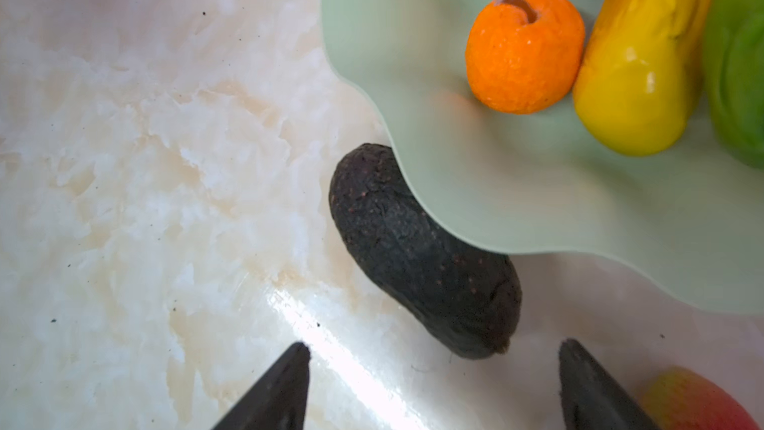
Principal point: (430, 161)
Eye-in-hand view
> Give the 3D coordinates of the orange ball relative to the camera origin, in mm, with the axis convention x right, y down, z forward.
(36, -45, 127)
